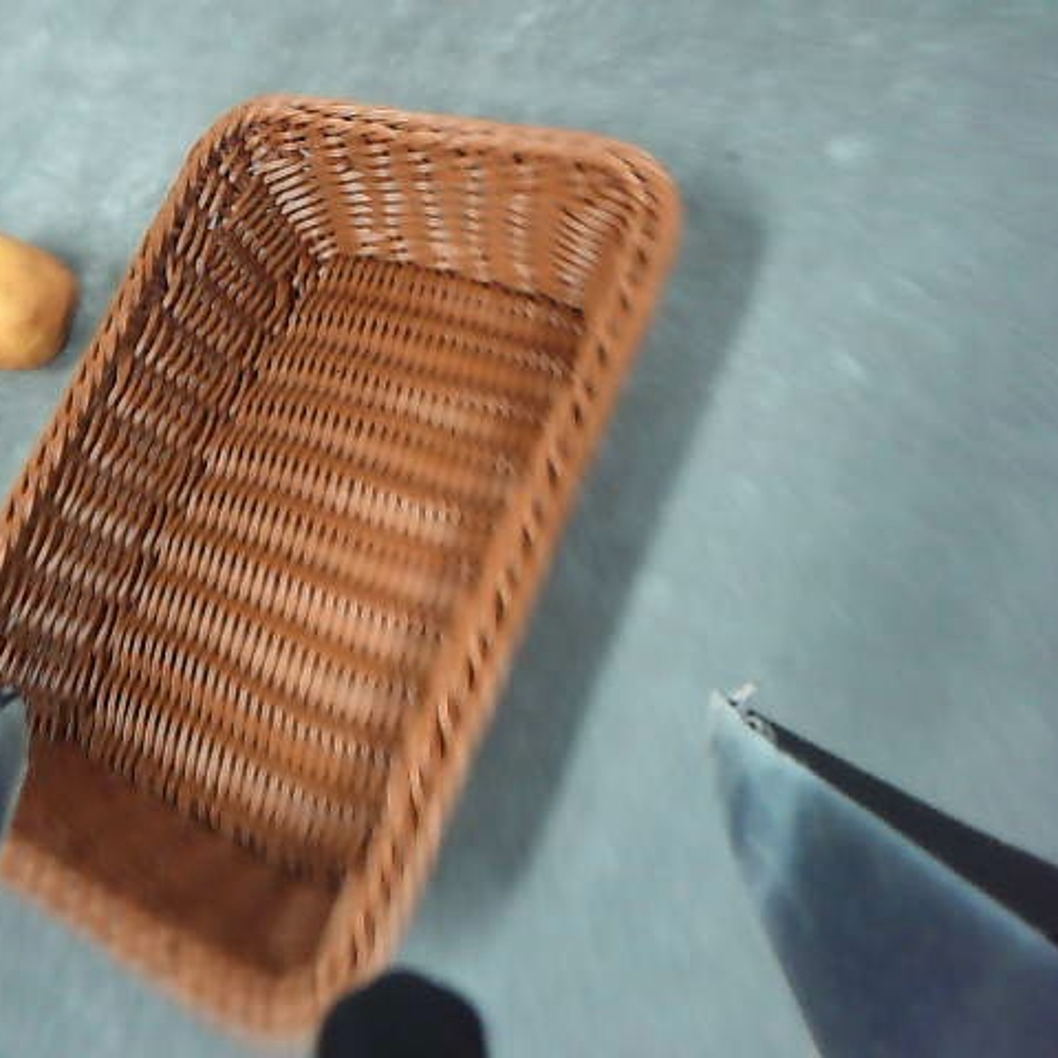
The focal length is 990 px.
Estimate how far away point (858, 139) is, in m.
0.37
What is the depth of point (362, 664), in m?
0.35
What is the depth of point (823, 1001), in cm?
9.6
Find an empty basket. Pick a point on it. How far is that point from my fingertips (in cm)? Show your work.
Where the fingertips would meet: pixel (389, 717), depth ~ 13.4 cm
Empty basket: pixel (331, 508), depth ~ 37.4 cm
Ahead = object depth - fingertip depth = 37.4 - 13.4 = 24.0 cm
Right of the fingertips ~ -2.2 cm
Down from the fingertips ~ -3.3 cm
Distance = sqrt(ahead**2 + right**2 + down**2) = sqrt(24.0**2 + (-2.2)**2 + (-3.3)**2) = 24.3 cm
